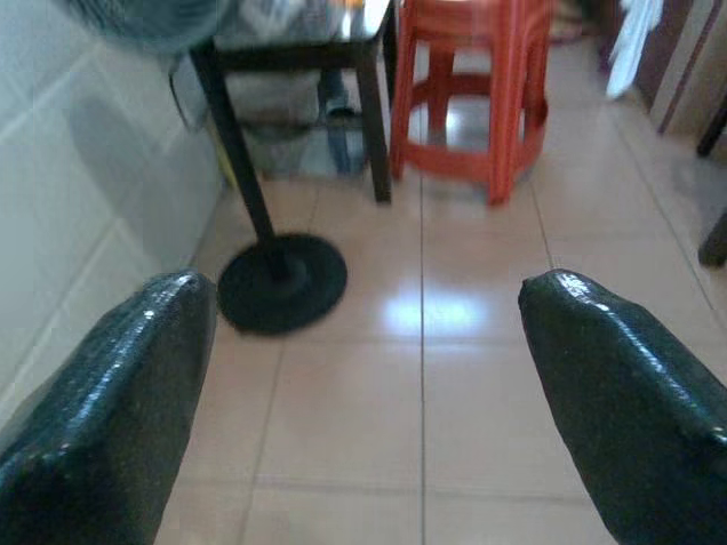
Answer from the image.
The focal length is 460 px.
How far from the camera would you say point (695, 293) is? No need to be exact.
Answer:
35 inches.
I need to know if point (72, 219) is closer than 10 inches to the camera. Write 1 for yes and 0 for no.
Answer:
0
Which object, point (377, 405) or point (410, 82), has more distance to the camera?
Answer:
Point (410, 82).
